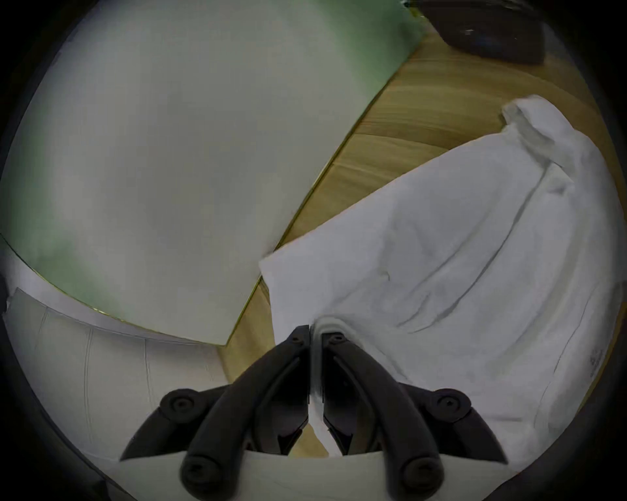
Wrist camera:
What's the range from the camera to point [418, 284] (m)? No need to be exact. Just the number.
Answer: 0.16
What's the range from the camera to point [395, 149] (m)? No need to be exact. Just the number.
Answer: 0.24
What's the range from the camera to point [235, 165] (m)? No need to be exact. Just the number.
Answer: 0.25
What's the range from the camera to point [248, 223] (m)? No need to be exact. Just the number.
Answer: 0.30
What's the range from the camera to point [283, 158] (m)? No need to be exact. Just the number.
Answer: 0.28
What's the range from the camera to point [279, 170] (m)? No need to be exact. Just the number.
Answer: 0.29
